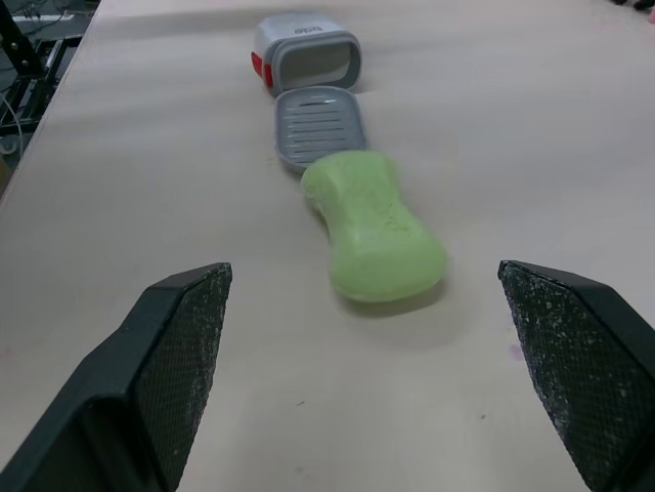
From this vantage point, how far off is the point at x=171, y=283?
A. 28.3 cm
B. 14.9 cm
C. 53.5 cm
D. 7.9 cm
D

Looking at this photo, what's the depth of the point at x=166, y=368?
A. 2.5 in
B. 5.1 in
A

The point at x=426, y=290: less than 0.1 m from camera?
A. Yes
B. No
B

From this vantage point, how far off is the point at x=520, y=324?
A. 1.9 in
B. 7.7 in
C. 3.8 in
C

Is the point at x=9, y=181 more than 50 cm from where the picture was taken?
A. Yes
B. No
B

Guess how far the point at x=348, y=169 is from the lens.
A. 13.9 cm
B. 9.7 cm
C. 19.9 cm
C

